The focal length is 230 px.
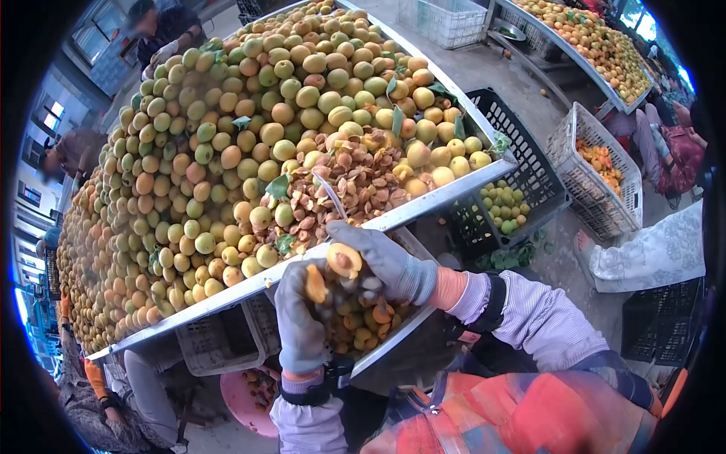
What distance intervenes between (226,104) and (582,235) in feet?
4.679

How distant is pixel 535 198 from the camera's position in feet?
2.247

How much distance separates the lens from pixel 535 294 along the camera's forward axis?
23.1 cm

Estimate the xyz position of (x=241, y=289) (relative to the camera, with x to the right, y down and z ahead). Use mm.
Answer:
(-215, 107, 346)

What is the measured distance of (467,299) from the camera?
0.809 ft

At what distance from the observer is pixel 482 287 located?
0.248 meters

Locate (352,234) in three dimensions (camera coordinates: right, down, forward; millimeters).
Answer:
(-16, 8, 250)

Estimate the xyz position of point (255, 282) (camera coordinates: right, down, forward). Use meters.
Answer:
(-0.185, 0.092, 0.345)

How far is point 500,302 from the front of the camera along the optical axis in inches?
9.42

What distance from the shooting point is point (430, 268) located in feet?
0.840

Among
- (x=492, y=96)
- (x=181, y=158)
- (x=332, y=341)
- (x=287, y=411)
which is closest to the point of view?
(x=287, y=411)

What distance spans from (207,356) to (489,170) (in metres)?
0.979

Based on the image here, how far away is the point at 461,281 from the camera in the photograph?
0.833 feet

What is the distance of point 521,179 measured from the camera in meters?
0.716

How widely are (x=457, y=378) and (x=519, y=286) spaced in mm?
214

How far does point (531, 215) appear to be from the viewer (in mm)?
700

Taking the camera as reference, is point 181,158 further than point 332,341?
No

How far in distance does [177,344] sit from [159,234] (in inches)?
18.60

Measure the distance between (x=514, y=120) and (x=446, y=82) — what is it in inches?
14.88

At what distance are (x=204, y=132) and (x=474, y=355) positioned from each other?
677mm

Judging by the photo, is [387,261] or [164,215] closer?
[387,261]

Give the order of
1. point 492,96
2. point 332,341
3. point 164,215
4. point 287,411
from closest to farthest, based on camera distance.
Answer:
point 287,411
point 164,215
point 332,341
point 492,96

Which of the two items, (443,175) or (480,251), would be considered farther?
(480,251)
